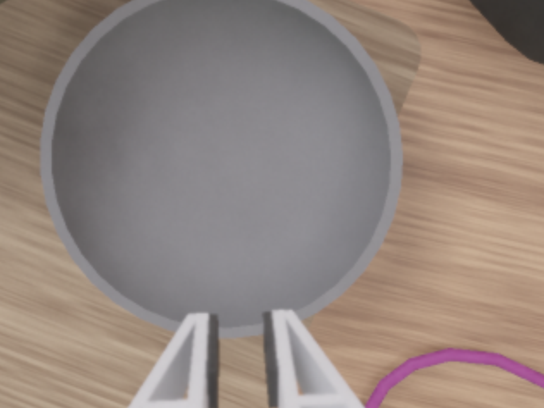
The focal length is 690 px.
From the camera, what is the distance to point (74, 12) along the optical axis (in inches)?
7.78

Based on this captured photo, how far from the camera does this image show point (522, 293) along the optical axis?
212 mm

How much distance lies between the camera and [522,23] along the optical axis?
0.17 m

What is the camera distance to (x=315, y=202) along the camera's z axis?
20.1 centimetres

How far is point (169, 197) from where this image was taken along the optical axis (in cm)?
20.3

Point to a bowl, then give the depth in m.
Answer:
(221, 155), 0.201 m

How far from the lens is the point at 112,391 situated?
220 mm

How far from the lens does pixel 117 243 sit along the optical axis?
0.20m

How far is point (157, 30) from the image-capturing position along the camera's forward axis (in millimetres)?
185

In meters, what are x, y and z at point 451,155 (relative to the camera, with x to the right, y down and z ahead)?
(0.053, -0.014, 0.205)
